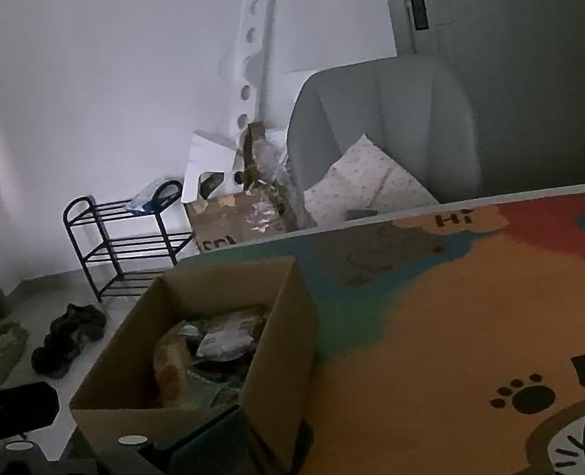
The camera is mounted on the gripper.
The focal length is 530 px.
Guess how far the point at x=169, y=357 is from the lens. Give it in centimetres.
About 46.6 centimetres from the camera.
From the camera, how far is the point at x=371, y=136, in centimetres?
It's 130.8 centimetres away.
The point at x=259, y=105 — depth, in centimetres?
About 210.7 centimetres from the camera.
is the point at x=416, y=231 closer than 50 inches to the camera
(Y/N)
Y
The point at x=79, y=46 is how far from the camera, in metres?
The camera is 2.215 metres from the point at x=79, y=46.
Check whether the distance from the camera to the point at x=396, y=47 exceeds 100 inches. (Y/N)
N
